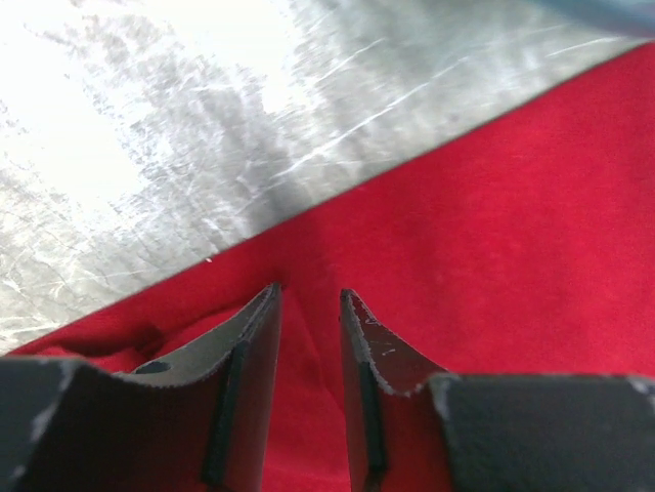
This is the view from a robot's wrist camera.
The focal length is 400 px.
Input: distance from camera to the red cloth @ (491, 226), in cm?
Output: Estimated at 18.3 cm.
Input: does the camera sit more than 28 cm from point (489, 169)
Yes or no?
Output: no
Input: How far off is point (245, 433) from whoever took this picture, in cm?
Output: It's 8.5 cm away.
